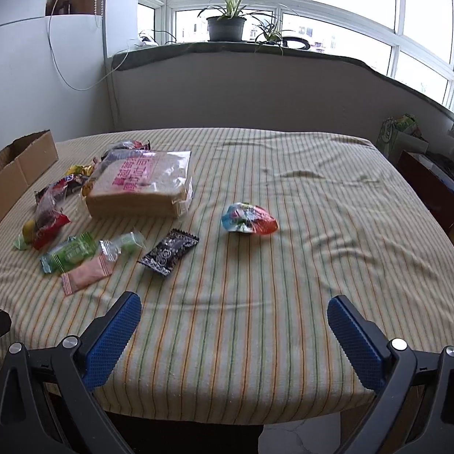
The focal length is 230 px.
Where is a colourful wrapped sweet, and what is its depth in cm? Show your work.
Pixel: (248, 219)
Opposite edges: (222, 215), (276, 221)
Size in the image = sqrt((276 - 222)**2 + (221 - 215)**2) = 54 px
Real size ~ 4.8 cm
Depth = focal length * real size / size in the image = 230 * 4.8 / 54 = 20.4 cm
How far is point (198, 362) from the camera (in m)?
0.12
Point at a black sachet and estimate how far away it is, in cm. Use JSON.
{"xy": [169, 252], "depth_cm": 17.0}
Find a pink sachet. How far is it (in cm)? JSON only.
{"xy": [86, 273], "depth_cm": 15.6}
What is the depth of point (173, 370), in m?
0.12
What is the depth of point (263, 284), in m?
0.16
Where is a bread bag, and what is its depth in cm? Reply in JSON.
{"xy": [144, 182], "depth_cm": 20.0}
